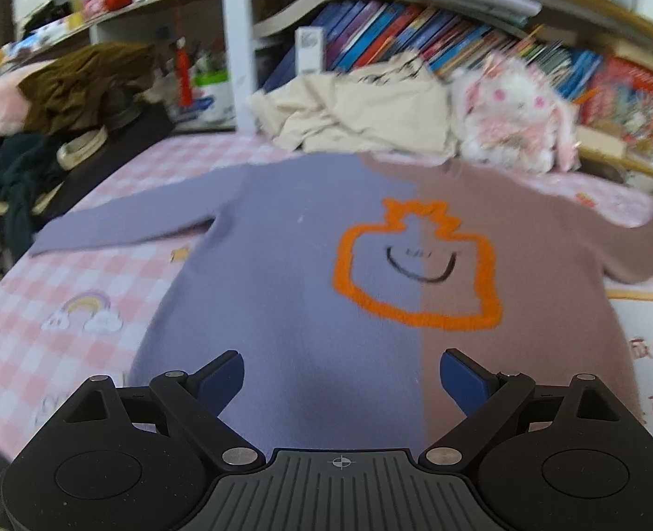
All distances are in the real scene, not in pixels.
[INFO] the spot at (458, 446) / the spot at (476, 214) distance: 326 millimetres
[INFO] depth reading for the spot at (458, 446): 61 millimetres
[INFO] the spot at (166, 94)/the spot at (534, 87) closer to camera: the spot at (534, 87)
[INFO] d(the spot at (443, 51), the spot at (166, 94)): 571 millimetres
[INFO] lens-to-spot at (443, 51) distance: 487 millimetres
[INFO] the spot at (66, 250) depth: 333 millimetres
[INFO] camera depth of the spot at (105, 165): 478 millimetres
